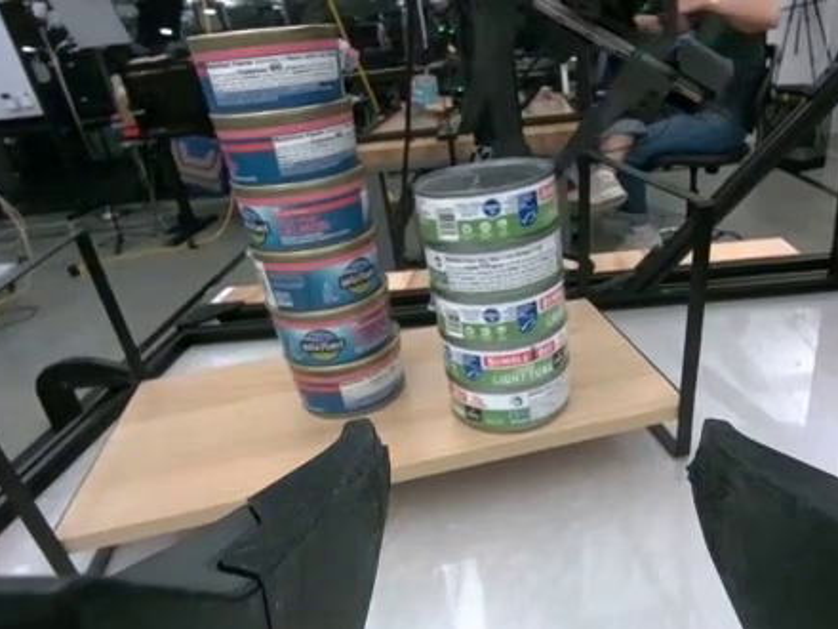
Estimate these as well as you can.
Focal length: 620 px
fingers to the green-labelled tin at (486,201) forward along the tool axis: 23.6 cm
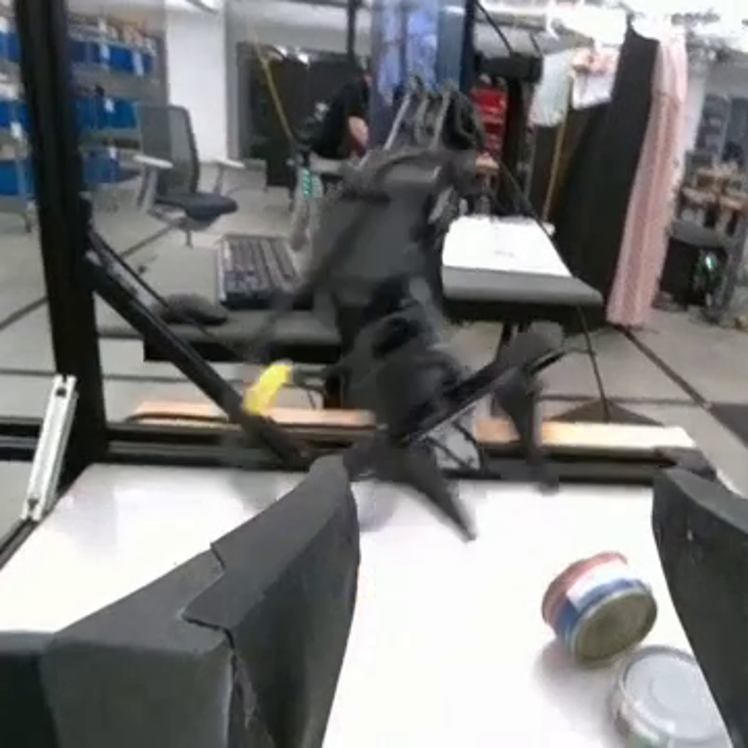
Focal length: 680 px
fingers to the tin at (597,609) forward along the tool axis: 31.0 cm
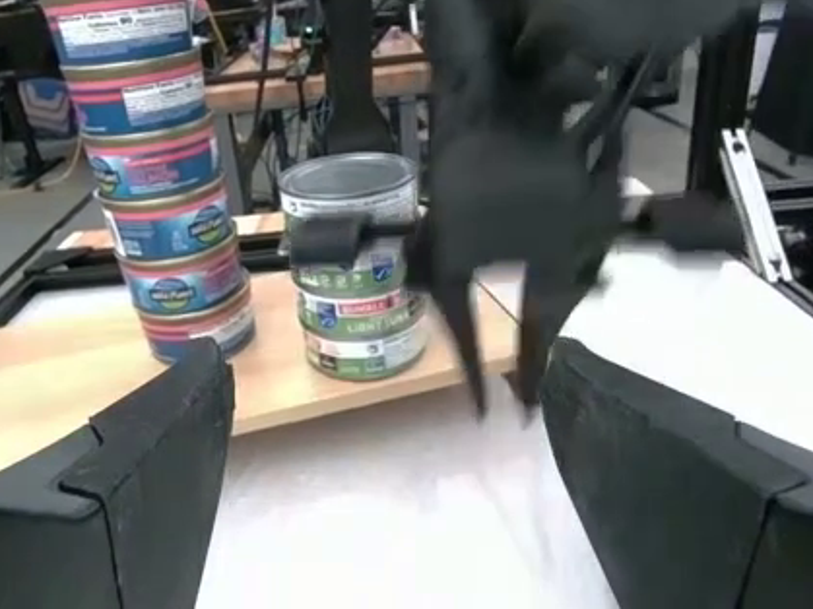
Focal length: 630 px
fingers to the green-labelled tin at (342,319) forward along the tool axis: 25.0 cm
